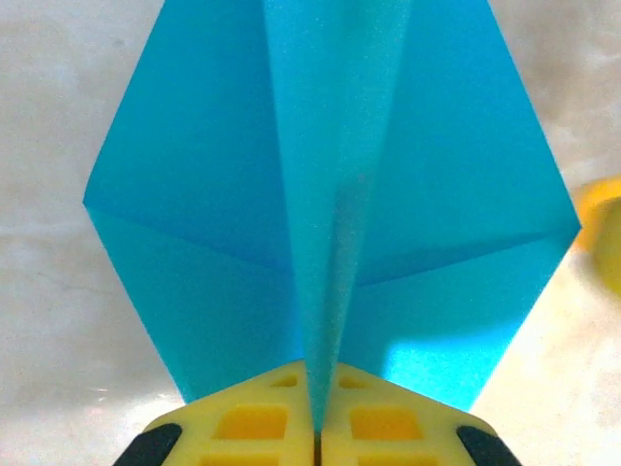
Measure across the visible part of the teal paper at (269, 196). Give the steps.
Physical span ≈ 11.3 cm
Edge pixels: (85, 196), (567, 196)
Apparent span = 567 - 85 = 482 px
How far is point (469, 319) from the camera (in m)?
0.10
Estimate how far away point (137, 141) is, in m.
0.09
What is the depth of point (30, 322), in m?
0.09
